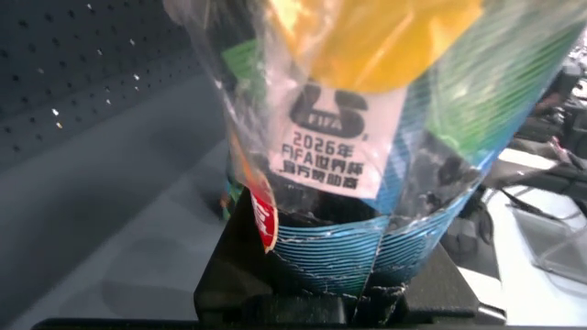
1. What is the depth value of the spot at 55,187? Round it.
31 centimetres.
2. Identify whichever of the spot at 216,170 and the spot at 71,177 lies farther from the camera.
The spot at 216,170.
3. need distance the spot at 53,279 to the spot at 190,238
Round it.
12 centimetres.
4. At what distance from the camera does the spot at 178,278 appear? Round it.
28 centimetres.
5. Check whether the distance from the camera to the spot at 125,220 exceeds 50 centimetres. Write 1 for yes and 0 for no.
0
6. Is it the spot at 190,238 or the spot at 53,279 that's farther from the camera?
The spot at 190,238.
7. Please give distance of the spot at 125,220 from the spot at 216,170. Round it.
13 centimetres.
